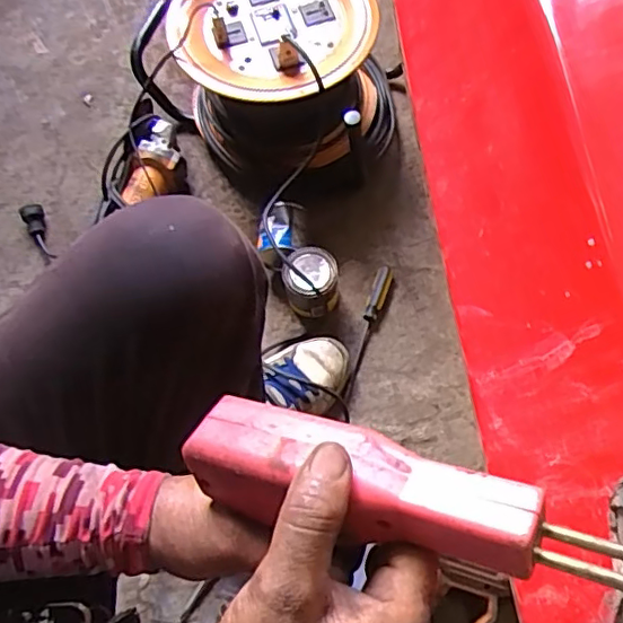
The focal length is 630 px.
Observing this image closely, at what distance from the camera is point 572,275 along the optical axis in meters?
0.284

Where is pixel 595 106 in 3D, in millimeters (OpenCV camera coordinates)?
(133, -95, 290)

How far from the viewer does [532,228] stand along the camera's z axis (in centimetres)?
31.3

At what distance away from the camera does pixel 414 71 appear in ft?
1.352

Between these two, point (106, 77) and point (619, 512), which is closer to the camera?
point (619, 512)

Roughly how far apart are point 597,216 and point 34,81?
1131 millimetres

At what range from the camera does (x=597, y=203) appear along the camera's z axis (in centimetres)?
27.8

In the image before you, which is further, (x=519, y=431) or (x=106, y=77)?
(x=106, y=77)

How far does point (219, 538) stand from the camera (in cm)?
31.6

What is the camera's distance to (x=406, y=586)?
0.258 meters

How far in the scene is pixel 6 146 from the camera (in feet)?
3.598

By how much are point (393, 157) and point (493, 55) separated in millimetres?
657

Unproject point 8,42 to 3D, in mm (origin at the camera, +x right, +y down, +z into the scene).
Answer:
(-572, -510, 1253)

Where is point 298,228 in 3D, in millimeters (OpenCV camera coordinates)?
(-17, -120, 922)

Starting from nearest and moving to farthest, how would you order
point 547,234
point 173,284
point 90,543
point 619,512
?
point 619,512 < point 547,234 < point 90,543 < point 173,284

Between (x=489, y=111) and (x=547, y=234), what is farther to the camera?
(x=489, y=111)

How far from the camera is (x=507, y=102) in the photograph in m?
0.334

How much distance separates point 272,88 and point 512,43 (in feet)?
1.883

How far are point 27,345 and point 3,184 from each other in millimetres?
787

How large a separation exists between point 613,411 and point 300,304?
0.653m

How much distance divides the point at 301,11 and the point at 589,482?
0.843 m

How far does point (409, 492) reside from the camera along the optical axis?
262mm

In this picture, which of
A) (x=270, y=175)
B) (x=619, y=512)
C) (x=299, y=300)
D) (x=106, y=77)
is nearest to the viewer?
(x=619, y=512)
